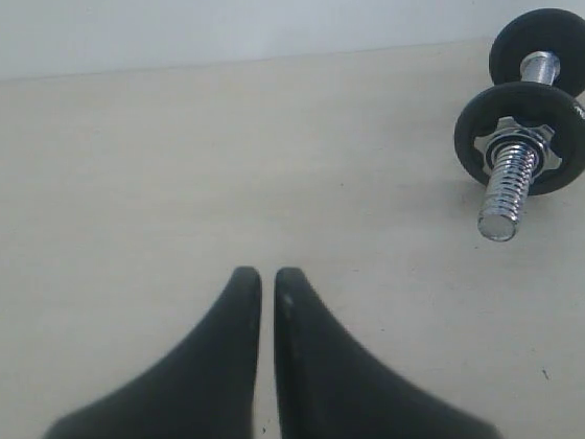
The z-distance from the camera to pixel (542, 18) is 18.0 inches.
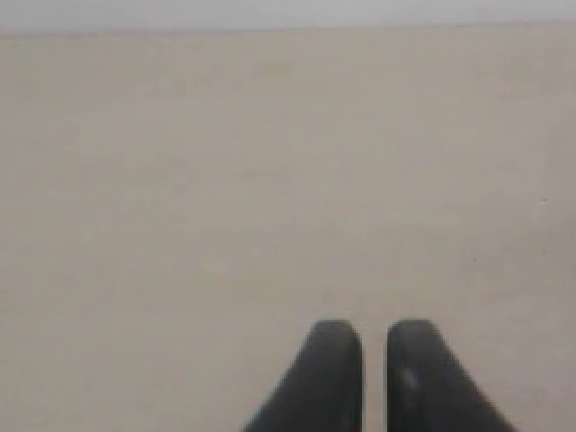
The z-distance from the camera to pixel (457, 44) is 25.7 inches.
